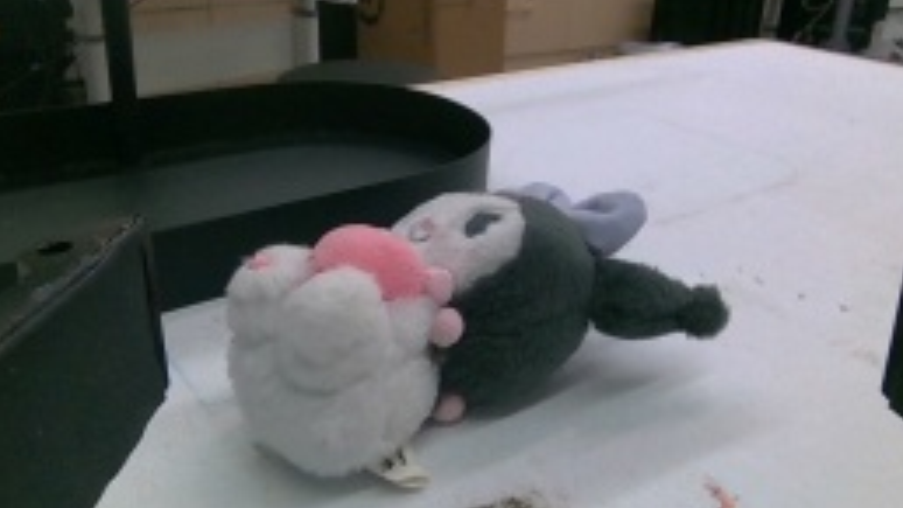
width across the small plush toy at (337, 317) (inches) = 2.2
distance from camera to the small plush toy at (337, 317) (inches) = 6.5
